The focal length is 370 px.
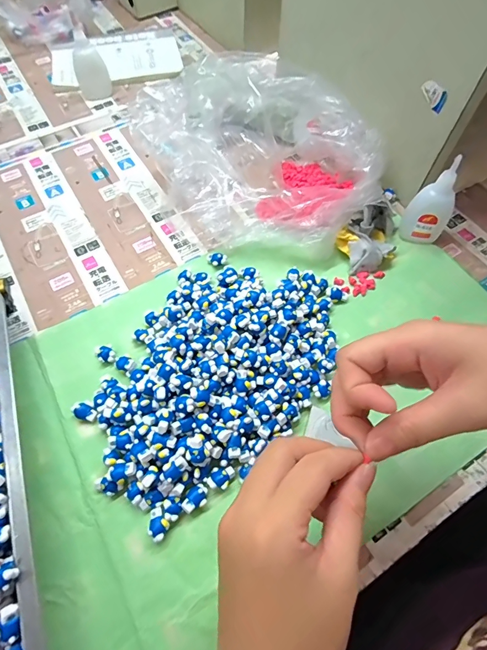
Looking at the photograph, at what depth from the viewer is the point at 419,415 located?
19.2 cm

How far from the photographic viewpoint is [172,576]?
0.874 feet

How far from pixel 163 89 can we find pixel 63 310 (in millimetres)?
254

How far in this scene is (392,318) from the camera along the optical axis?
36.7 centimetres

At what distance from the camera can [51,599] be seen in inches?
10.11

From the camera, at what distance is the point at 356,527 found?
18.3 centimetres

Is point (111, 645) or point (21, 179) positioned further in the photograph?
point (21, 179)

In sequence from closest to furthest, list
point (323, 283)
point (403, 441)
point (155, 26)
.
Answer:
1. point (403, 441)
2. point (323, 283)
3. point (155, 26)

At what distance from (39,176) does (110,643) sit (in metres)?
0.488

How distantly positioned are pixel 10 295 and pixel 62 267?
5.8 cm

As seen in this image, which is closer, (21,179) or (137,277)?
(137,277)

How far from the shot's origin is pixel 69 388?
1.078 feet

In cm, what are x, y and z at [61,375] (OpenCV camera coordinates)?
(-16.7, 4.6, 33.6)

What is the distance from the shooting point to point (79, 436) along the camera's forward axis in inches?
12.13

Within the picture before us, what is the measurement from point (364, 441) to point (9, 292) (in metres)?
0.368

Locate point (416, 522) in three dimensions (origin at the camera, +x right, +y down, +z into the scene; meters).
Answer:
(0.132, 0.151, 0.280)

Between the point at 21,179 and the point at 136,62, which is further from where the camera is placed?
the point at 136,62

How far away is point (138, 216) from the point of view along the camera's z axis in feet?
1.418

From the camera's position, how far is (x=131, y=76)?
1.839ft

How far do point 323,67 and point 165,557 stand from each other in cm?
53.7

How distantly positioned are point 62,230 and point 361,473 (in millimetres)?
401

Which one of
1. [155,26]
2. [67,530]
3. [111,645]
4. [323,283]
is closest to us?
[111,645]

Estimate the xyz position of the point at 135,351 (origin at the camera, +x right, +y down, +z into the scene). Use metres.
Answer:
(-0.103, 0.025, 0.347)
